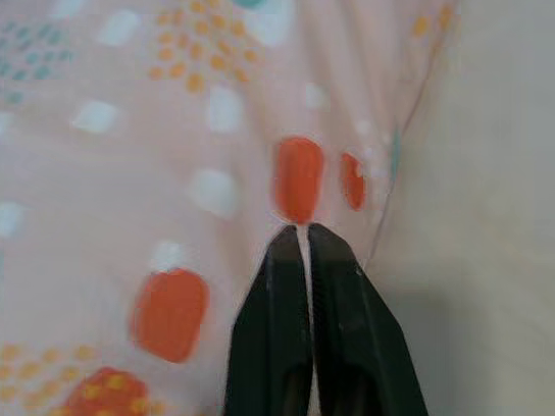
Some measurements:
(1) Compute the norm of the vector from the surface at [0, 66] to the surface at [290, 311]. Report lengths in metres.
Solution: 0.187
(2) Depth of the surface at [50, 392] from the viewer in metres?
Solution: 0.122
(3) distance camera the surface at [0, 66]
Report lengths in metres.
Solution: 0.182
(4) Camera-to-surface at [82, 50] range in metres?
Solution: 0.175
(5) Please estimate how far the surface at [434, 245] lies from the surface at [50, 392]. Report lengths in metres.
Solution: 0.154
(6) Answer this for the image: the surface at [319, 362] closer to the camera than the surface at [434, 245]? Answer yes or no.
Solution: yes
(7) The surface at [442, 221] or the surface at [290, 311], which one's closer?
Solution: surface at [290, 311]
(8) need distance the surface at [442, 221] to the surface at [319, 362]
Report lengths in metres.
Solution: 0.130
